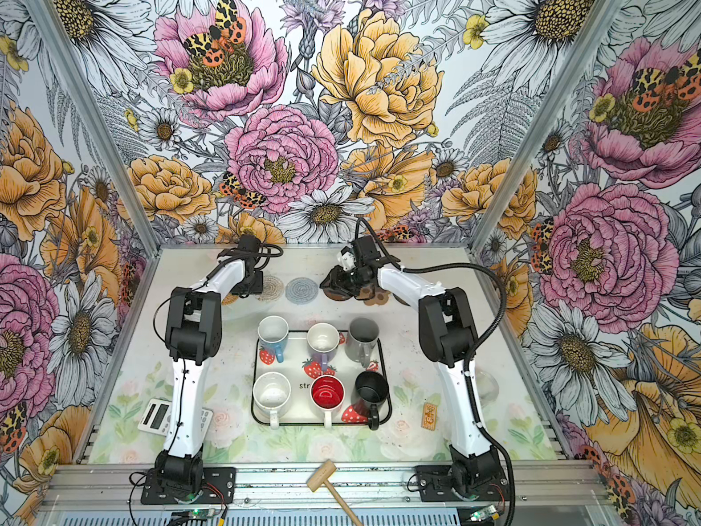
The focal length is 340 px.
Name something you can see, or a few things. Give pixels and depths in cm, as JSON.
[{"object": "blue grey woven coaster", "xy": [299, 290], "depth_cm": 110.9}, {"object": "grey mug", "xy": [363, 331], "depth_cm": 90.8}, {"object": "strawberry print serving tray", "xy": [304, 377], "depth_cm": 92.5}, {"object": "small orange biscuit block", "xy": [429, 421], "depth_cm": 83.1}, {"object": "black mug", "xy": [372, 387], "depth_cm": 88.0}, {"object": "wooden mallet", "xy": [328, 468], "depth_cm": 75.9}]
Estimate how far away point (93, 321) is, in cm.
92.9
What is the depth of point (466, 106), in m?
0.913
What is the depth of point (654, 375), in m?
0.650
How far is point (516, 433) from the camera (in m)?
0.827
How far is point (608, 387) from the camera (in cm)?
74.9
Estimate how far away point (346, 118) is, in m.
0.937
